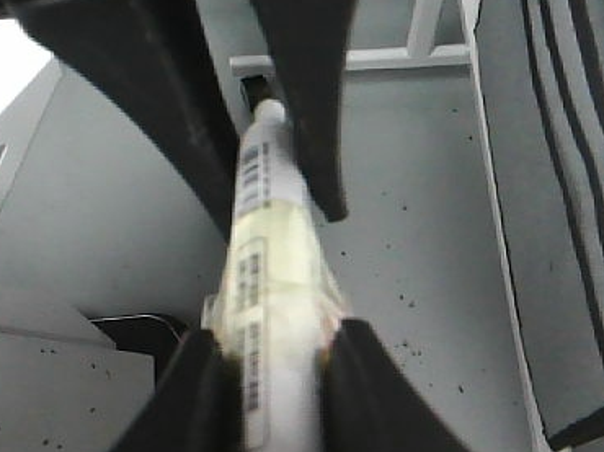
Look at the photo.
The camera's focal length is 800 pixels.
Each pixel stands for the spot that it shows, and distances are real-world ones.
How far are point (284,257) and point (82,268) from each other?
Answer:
110.2 cm.
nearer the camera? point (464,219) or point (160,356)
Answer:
Point (160,356).
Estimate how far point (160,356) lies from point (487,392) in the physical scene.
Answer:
43.6 cm.
